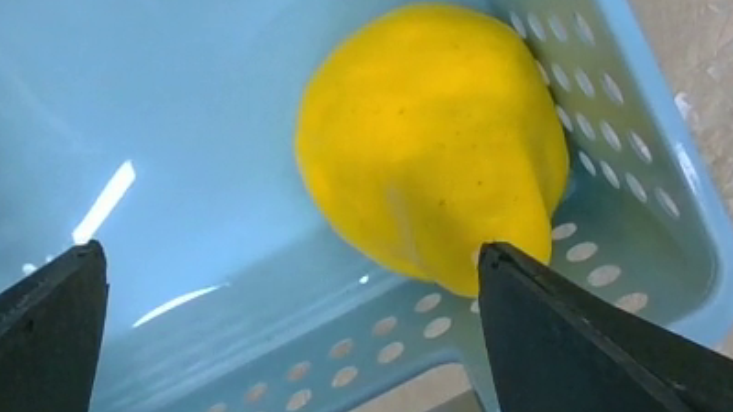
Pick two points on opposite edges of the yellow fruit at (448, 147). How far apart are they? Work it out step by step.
Real size ≈ 6.6 cm
Endpoints: (320, 211), (551, 96)
Size in the image = √((551 - 320)² + (211 - 96)²) = 258 px
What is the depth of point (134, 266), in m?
0.256
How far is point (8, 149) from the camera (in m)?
0.249
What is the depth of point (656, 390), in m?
0.081
